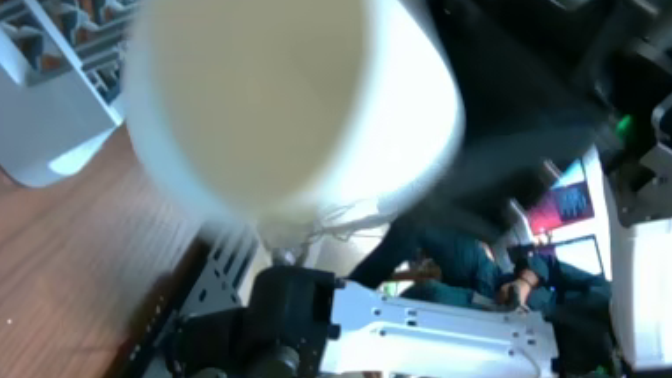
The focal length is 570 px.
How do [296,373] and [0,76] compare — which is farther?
[296,373]

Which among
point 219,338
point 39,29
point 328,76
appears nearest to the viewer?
point 328,76

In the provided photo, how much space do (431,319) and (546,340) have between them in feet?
0.33

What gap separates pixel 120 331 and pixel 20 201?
13.2 cm

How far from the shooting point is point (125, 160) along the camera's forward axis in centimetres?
55.7

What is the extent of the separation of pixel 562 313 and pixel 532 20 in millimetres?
323

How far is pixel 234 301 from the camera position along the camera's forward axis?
2.081ft

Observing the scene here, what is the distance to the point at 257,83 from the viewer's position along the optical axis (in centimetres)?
13.0

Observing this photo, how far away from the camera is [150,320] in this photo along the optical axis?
0.53m

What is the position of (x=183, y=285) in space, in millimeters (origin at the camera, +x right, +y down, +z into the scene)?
(-147, 95, 579)

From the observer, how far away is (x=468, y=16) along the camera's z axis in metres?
0.22

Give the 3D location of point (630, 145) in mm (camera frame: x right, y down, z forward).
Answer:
(152, -23, 280)

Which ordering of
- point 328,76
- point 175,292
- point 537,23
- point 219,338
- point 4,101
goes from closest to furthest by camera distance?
point 328,76 → point 537,23 → point 4,101 → point 219,338 → point 175,292

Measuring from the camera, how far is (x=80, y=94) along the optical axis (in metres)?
0.39

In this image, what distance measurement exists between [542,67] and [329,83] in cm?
10.7

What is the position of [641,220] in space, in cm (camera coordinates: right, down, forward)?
(17.3, 1.8, 30.5)

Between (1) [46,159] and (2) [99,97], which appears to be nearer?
(2) [99,97]

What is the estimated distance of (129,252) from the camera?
528 millimetres

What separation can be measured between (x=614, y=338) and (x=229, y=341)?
0.990 feet

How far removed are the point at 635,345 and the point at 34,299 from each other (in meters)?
0.43

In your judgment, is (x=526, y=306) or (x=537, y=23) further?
(x=526, y=306)

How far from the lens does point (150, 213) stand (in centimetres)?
57.0

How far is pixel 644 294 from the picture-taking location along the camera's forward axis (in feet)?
1.16
